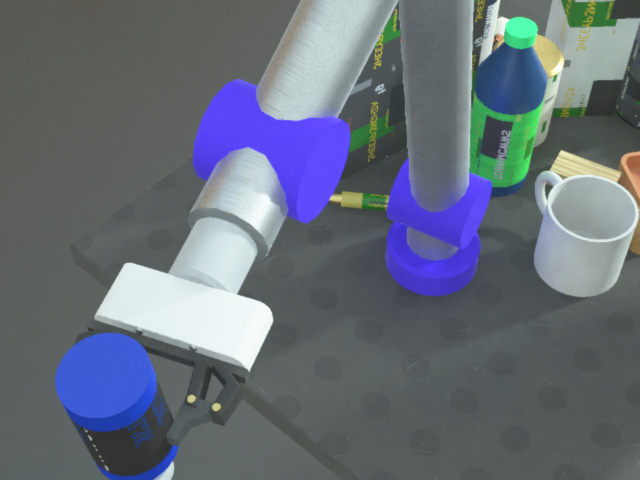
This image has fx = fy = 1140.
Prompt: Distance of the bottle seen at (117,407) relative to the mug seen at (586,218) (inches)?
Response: 27.5 in

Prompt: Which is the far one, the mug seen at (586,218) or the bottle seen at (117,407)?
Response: The mug

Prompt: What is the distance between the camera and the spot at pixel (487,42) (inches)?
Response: 50.2 in

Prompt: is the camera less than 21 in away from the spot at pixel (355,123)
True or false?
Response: False

